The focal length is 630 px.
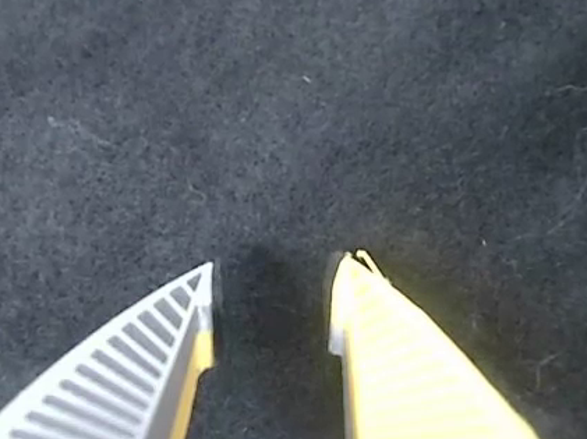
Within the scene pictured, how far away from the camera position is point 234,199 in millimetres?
124

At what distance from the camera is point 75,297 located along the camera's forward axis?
0.421 ft

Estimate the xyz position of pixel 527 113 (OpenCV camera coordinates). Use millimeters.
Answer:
(44, -20, 123)

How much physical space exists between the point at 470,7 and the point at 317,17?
1.12 inches

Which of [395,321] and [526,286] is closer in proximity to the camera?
[395,321]

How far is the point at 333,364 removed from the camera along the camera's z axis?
129 mm

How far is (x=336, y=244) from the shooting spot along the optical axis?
126 millimetres

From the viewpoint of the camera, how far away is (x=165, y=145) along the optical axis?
123 millimetres

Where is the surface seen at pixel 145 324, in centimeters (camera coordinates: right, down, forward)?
(-2.4, 1.7, 10.4)

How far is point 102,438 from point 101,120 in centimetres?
6.4

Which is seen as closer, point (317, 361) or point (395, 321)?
point (395, 321)

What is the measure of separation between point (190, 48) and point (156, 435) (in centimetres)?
7.1

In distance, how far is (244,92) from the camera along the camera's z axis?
12.1cm

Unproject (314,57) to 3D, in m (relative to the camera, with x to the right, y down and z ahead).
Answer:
(0.004, -0.031, 0.120)

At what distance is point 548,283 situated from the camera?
5.07 inches

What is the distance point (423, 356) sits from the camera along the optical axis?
0.100m

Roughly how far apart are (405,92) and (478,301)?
43 millimetres

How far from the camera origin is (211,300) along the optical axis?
0.112 m

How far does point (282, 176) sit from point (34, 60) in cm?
5.5

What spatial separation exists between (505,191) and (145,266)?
0.072m

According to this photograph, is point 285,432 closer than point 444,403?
No
